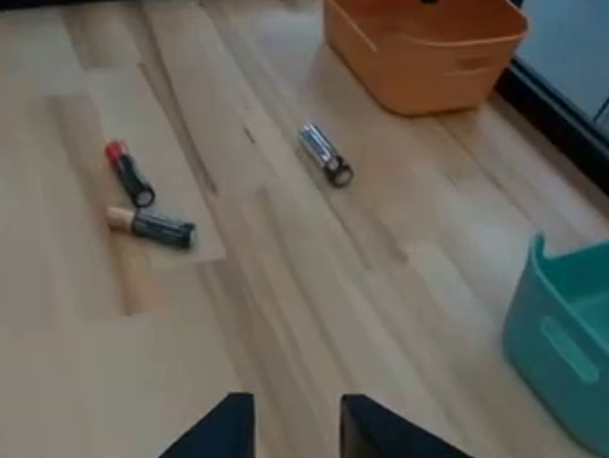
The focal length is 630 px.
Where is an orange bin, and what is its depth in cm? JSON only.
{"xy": [427, 53], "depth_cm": 39.6}
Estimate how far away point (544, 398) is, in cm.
28.6
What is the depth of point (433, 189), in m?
0.391
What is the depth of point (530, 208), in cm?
38.4
